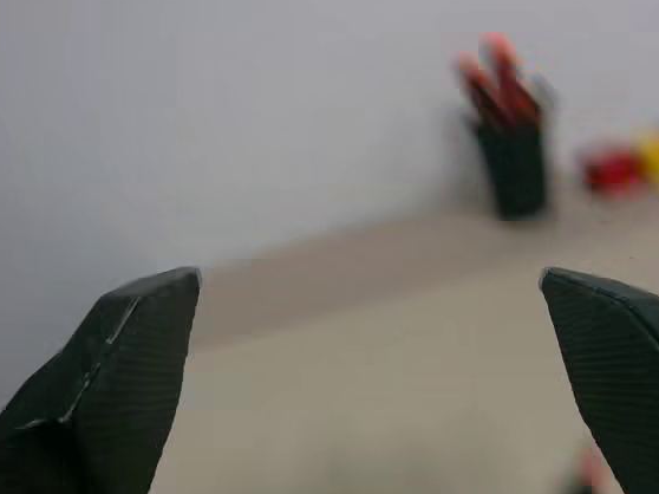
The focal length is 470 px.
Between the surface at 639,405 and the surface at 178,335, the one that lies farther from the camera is the surface at 178,335.
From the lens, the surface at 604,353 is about 3.1 inches away.
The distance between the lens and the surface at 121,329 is 2.7 inches.
